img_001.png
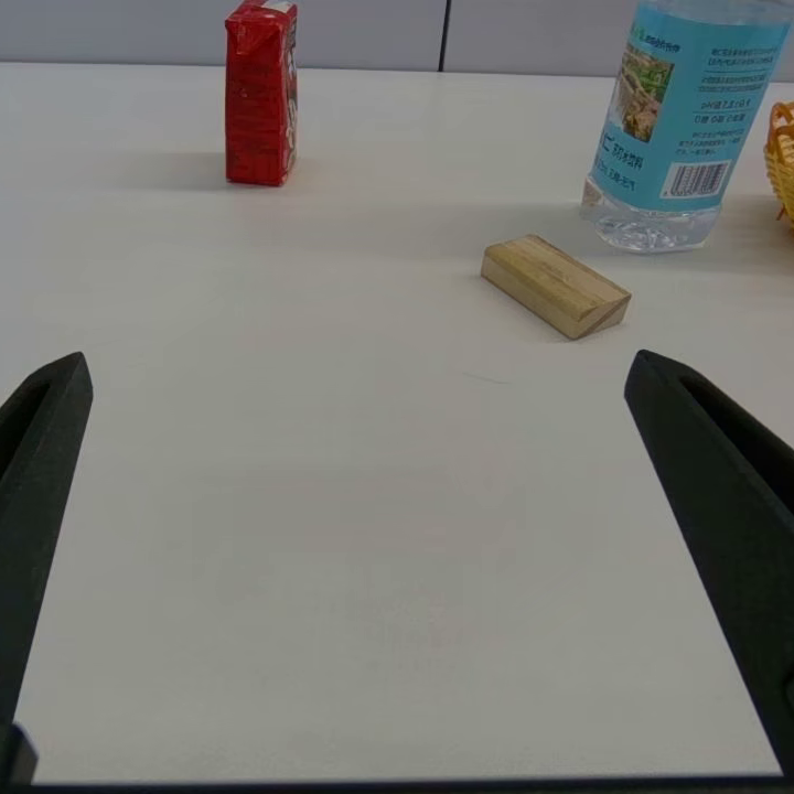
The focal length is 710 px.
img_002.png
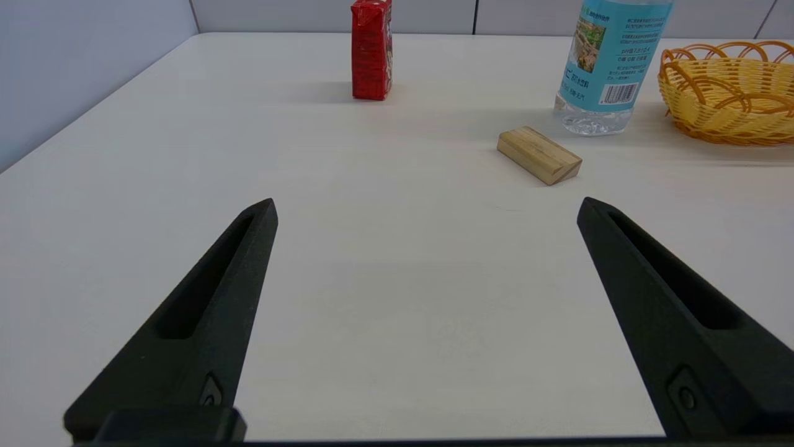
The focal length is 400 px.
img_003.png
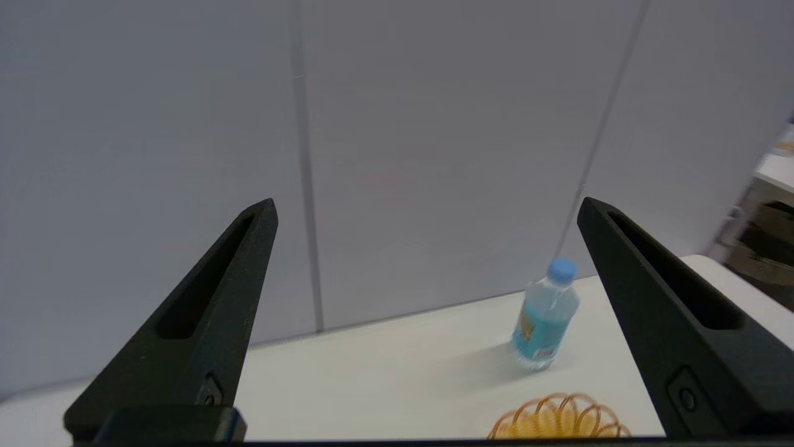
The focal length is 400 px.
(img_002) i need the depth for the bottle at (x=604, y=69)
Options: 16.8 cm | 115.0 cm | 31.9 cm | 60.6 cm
31.9 cm
